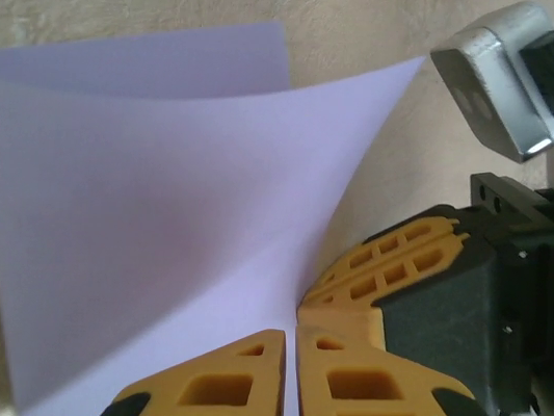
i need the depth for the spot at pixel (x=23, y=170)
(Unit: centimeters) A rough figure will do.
Estimated at 8 cm.
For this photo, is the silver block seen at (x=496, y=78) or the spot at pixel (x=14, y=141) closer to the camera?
It looks like the spot at pixel (x=14, y=141) is nearer.
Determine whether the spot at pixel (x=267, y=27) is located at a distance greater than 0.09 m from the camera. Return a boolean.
true
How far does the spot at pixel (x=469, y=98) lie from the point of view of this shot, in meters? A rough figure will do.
About 0.13 m.
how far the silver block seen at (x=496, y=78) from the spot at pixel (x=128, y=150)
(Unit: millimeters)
Just about 100 mm.
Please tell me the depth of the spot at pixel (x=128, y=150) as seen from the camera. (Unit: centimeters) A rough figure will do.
About 9 cm from the camera.
